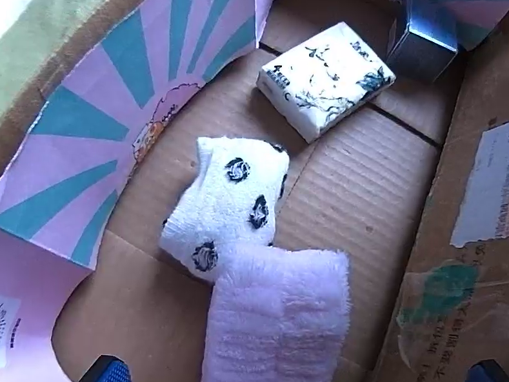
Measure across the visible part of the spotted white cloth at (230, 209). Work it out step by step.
Physical size ≈ 4.1 cm
Edge pixels: (184, 191), (275, 227)
Size in pixels = √((275 − 184)² + (227 − 191)²) = 98 px
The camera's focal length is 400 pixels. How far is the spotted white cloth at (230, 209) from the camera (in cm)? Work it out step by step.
Depth = focal length × physical size / size in pixels = 400 × 4.1 / 98 = 16.7 cm
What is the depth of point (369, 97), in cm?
21.4
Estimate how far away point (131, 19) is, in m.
0.110
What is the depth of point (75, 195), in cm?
13.4
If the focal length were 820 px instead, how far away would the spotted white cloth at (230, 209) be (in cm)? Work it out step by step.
Depth = focal length × physical size / size in pixels = 820 × 4.1 / 98 = 34.3 cm
